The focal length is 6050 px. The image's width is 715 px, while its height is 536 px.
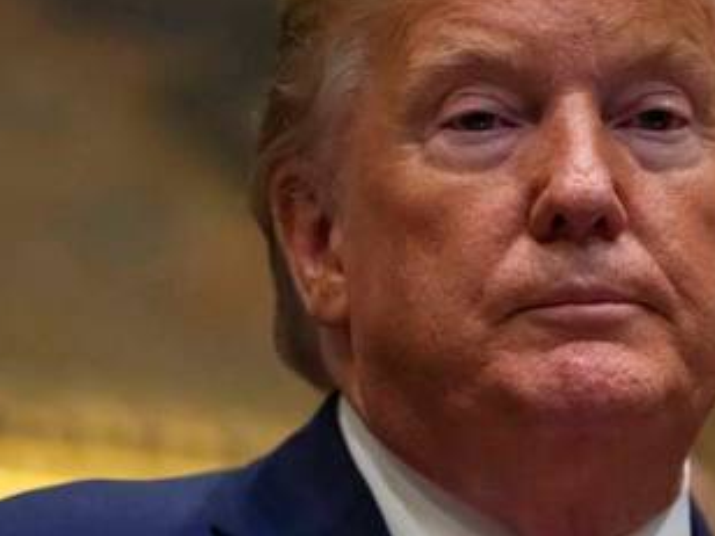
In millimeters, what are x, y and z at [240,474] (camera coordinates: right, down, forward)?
(-125, 220, 6447)

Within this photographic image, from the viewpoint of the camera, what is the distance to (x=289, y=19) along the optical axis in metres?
6.68

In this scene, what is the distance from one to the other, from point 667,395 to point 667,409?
0.02m

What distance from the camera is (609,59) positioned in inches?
243

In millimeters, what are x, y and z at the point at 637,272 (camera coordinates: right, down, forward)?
(278, 5, 6024)

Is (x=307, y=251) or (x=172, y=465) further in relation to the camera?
(x=172, y=465)

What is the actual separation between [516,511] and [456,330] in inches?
8.4

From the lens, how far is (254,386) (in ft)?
41.7

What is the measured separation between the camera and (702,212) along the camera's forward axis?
6224 mm

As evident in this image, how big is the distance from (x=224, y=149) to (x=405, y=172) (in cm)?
675

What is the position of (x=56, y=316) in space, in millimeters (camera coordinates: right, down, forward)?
(-627, 102, 12632)

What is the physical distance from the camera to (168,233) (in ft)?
42.1

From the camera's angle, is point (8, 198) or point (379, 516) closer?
point (379, 516)

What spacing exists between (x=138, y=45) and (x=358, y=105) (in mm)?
6560

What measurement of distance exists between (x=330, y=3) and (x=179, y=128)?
21.0 ft

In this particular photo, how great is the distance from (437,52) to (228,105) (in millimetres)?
6743

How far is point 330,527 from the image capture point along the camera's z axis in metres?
6.15

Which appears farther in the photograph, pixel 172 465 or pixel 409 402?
pixel 172 465

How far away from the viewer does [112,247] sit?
12.8 m

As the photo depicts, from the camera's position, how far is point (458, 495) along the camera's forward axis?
615 centimetres

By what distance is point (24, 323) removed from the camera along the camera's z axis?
1260cm
